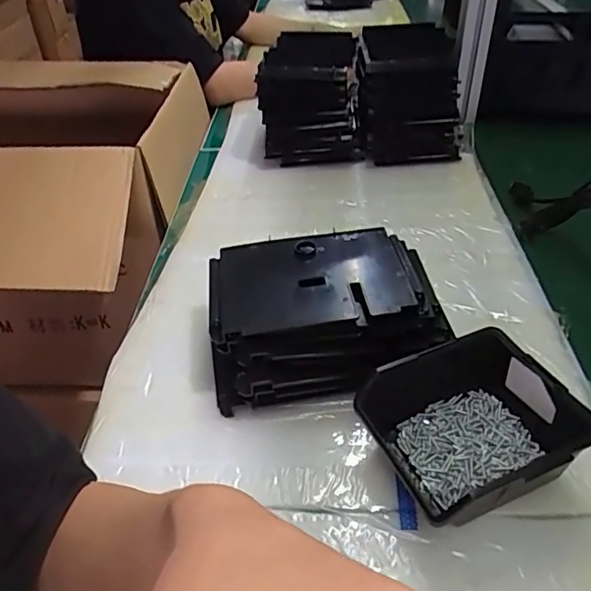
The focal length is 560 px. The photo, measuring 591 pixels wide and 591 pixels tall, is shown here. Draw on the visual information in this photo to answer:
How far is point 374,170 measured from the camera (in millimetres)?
810

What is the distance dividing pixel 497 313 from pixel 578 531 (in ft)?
0.733

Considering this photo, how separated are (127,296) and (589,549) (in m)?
0.645

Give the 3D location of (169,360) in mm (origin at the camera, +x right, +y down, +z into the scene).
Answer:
(-121, 62, 533)

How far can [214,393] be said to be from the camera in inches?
19.73

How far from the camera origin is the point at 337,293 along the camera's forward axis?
479 mm

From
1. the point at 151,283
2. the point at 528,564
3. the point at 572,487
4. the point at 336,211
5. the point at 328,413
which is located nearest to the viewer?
the point at 528,564

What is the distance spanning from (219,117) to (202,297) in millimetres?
600

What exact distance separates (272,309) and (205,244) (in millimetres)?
261

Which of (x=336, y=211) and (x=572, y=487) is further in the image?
(x=336, y=211)

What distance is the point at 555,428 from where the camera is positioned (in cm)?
40.6

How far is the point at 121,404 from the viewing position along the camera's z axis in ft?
1.636

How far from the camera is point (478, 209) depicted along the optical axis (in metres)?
0.706

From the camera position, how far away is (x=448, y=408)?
0.453m

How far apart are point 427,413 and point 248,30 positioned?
1.205 meters

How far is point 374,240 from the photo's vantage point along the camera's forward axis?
0.540m

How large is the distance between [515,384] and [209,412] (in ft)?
0.830

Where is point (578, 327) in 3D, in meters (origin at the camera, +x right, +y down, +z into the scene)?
(0.309, 0.036, 0.610)

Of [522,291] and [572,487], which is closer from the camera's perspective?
[572,487]

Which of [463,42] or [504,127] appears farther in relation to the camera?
[504,127]

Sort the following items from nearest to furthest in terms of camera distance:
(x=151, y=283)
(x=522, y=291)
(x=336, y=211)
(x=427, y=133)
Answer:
(x=522, y=291) < (x=151, y=283) < (x=336, y=211) < (x=427, y=133)

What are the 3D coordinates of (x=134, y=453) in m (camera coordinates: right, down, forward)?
(-0.132, 0.129, 0.455)

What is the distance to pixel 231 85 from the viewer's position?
1.066 m
